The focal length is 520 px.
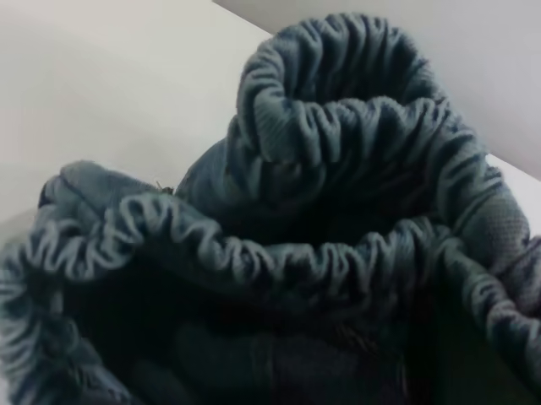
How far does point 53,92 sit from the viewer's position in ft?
1.15

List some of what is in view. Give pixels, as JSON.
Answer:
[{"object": "gathered waistband", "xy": [338, 161]}]

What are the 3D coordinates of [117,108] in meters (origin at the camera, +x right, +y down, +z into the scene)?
(-0.114, -0.072, 0.374)

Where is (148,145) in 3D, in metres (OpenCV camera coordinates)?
(-0.093, -0.046, 0.380)

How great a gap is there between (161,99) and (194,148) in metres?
0.04

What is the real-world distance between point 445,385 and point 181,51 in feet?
1.31

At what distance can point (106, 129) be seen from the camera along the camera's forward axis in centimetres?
36.3

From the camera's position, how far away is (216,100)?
437mm

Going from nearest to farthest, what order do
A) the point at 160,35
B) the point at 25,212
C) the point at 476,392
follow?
the point at 476,392 < the point at 25,212 < the point at 160,35

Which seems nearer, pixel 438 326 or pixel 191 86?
pixel 438 326

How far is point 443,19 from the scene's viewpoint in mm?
556

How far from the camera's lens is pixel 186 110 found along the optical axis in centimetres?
41.3

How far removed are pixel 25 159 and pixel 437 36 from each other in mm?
449

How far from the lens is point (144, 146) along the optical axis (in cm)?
37.7

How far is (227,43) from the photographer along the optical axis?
0.47 meters

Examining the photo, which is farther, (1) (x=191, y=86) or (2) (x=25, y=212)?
(1) (x=191, y=86)

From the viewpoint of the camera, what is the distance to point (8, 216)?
306mm
